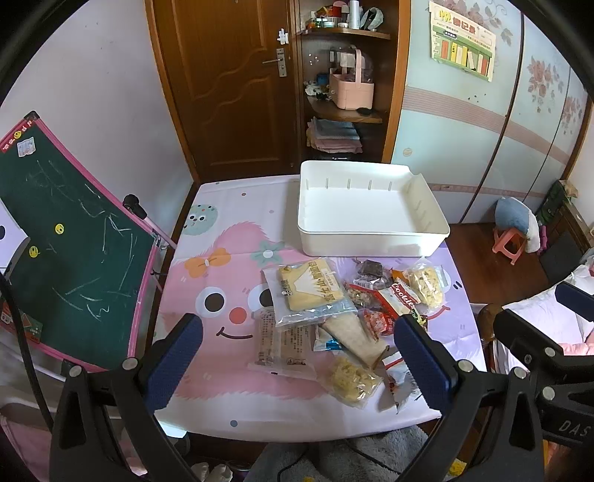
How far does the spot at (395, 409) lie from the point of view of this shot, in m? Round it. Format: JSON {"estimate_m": 0.28}
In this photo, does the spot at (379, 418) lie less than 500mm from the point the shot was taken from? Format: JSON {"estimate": true}
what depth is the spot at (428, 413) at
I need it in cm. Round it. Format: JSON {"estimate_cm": 26}
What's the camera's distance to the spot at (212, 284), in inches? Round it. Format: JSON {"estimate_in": 17}
